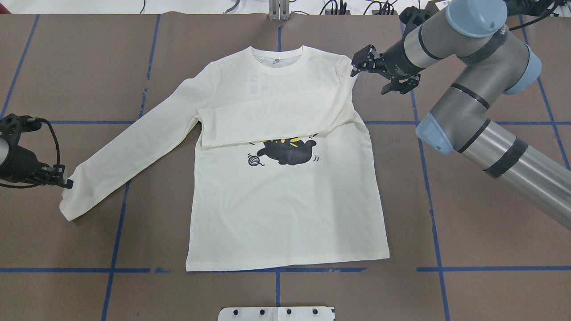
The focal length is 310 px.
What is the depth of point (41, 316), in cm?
71.0
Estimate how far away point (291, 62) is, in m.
0.968
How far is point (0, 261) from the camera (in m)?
0.754
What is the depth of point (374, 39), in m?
1.020
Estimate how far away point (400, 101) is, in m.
0.933
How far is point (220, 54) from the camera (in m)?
0.982
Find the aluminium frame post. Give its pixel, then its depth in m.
(279, 10), 0.992 m
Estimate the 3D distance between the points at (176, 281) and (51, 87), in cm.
69.8
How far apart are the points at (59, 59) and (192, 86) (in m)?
0.446
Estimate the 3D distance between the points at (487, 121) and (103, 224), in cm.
87.8
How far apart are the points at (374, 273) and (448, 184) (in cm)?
31.4
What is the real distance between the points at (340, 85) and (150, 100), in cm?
56.6
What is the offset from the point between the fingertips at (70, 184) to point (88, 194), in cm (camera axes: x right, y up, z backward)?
1.4, -2.8, -4.7
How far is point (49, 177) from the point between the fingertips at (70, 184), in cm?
6.9
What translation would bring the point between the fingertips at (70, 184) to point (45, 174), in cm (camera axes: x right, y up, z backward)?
1.1, 2.9, 9.4
